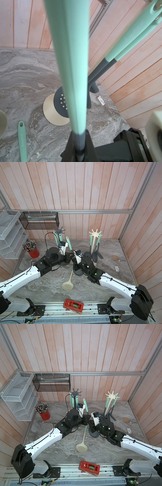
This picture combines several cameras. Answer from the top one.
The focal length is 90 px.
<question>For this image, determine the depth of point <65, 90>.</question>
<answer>approximately 47 millimetres</answer>
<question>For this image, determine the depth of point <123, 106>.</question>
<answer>approximately 662 millimetres</answer>
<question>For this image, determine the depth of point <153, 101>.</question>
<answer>approximately 537 millimetres</answer>
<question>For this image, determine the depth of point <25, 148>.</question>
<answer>approximately 265 millimetres</answer>
